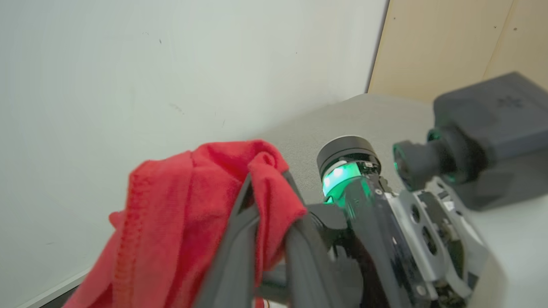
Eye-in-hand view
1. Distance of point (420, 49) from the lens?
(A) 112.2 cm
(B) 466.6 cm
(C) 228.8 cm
A
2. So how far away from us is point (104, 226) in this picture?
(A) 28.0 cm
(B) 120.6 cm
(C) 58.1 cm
C
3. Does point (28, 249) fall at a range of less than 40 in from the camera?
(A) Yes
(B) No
A
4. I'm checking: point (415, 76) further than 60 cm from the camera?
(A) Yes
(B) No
A
